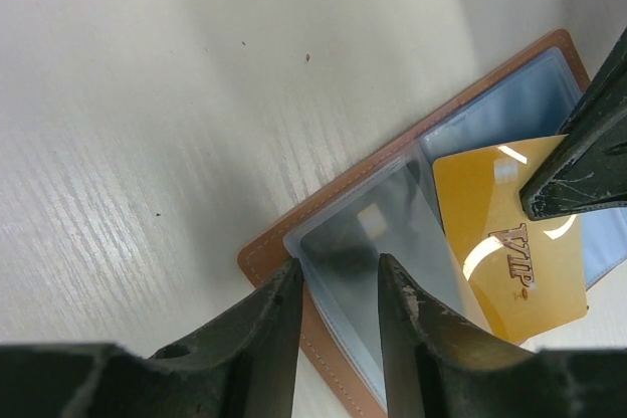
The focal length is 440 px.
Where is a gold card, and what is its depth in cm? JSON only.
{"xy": [519, 255], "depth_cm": 16.9}
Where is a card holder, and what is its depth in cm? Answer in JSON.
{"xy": [333, 225], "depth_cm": 15.5}
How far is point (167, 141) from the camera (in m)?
0.137
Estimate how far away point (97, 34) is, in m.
0.128
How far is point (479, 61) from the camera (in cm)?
16.8
